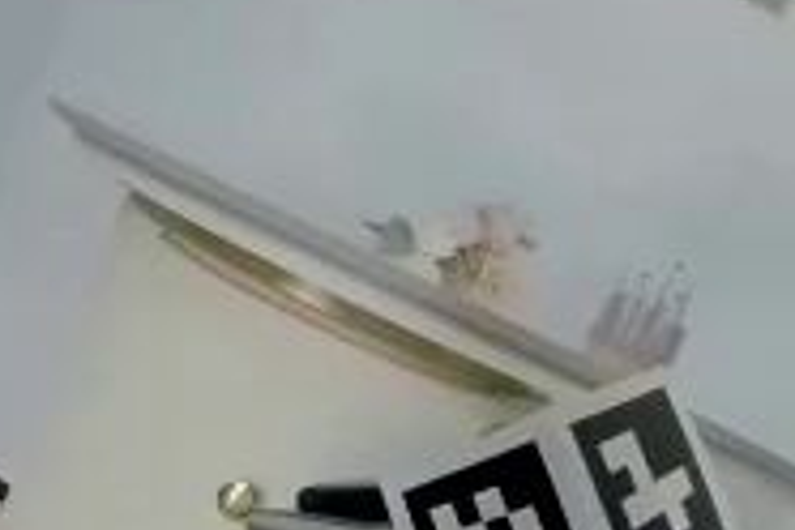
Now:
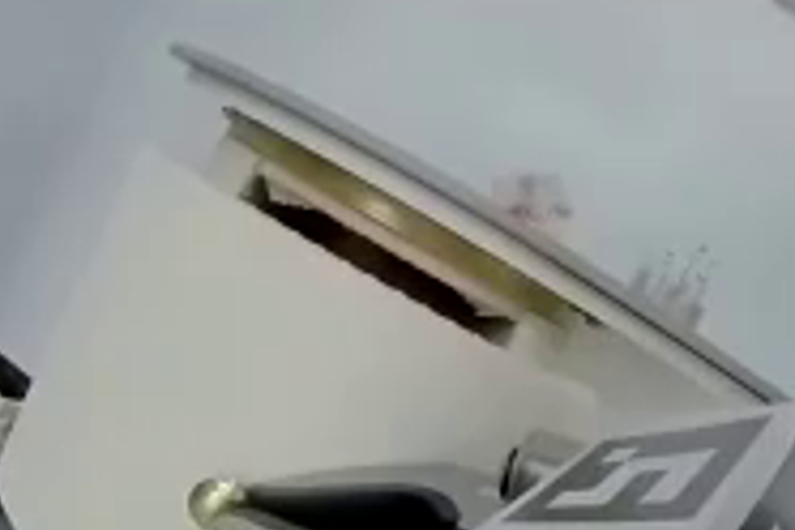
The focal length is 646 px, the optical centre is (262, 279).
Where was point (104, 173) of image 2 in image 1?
[23, 225]
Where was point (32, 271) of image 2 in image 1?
out of view
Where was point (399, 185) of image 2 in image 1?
[325, 274]
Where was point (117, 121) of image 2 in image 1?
[33, 168]
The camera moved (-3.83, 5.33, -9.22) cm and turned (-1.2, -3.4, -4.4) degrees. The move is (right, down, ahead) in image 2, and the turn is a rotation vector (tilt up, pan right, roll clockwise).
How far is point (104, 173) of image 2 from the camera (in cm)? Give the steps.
Match in image 1: (23, 225)
Lens distortion: too large to triangulate
Depth ≈ 113.4 cm
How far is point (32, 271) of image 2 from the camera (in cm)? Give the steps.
Match in image 1: out of view, so can't triangulate
Depth ≈ 118.8 cm
